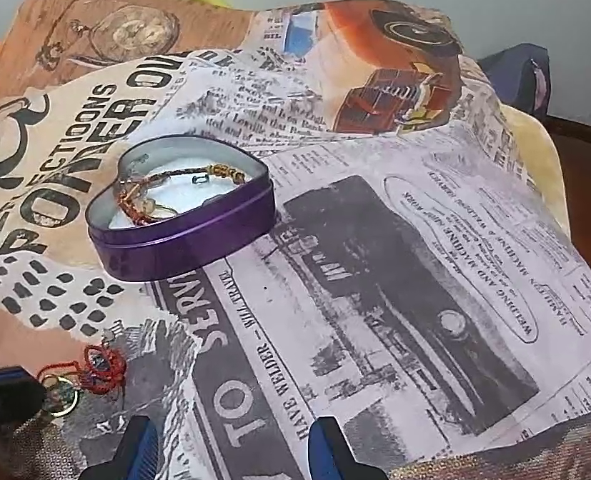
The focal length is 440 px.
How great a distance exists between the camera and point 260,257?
228mm

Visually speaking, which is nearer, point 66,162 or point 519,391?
point 519,391

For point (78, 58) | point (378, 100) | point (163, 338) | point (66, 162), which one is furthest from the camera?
point (78, 58)

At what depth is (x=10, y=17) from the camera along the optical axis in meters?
1.20

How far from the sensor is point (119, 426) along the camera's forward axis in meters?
0.15

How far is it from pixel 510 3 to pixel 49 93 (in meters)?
1.48

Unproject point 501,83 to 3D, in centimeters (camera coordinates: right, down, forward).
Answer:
(64.8, -50.6, 121.7)

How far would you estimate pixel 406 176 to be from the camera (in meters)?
0.28

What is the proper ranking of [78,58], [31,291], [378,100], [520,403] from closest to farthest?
[520,403], [31,291], [378,100], [78,58]

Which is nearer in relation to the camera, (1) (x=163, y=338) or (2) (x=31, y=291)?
(1) (x=163, y=338)

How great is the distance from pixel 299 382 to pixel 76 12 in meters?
0.67

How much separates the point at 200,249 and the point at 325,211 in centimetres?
7.7

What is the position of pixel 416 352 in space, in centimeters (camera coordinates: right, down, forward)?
(5.2, 4.5, 17.6)

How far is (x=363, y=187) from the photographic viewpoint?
269 millimetres

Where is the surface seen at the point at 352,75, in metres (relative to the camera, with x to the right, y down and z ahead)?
(0.075, -0.205, 0.518)

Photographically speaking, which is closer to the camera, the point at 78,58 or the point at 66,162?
the point at 66,162

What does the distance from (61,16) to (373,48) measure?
1.538ft

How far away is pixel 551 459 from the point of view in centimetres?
13.8

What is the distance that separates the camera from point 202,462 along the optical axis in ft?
0.47

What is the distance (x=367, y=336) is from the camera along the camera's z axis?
7.23 inches

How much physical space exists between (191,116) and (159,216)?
0.423 ft

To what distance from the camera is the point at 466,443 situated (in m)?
0.14

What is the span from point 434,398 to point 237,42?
601 mm
